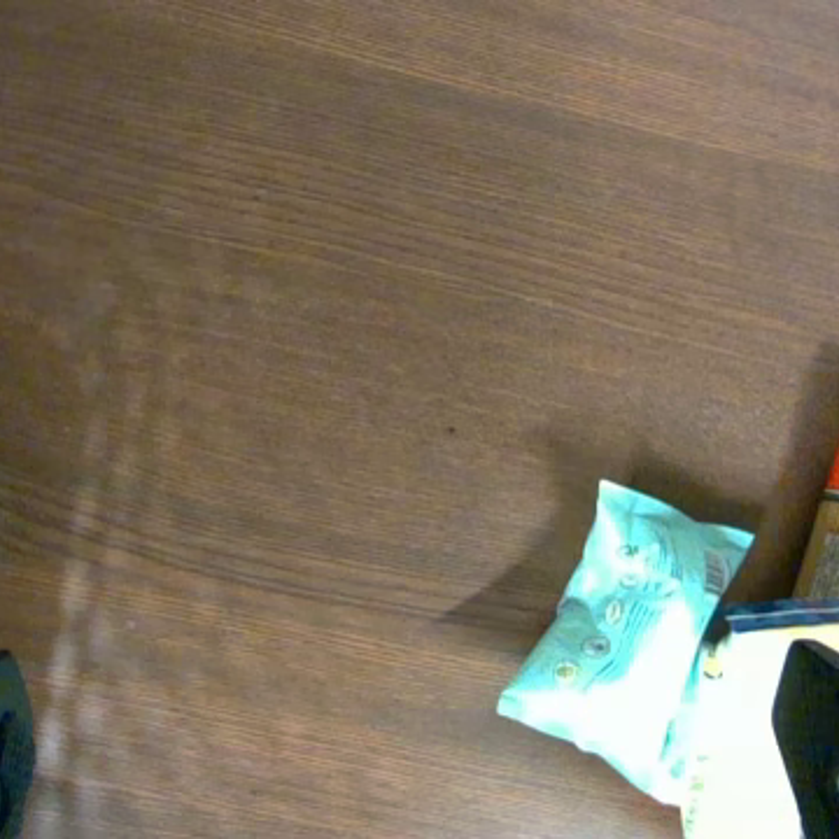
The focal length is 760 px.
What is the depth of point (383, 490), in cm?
37.6
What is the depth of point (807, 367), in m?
0.392
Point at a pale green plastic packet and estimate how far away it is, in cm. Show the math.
Location: (600, 688)
Endpoints: (590, 751), (698, 522)
Span in pixels = √((698 − 590)² + (751 − 522)²) = 253 px
True span ≈ 11.6 cm
Depth = focal length × true span ÷ span in pixels = 760 × 11.6 ÷ 253 = 34.8 cm
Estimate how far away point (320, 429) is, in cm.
37.5
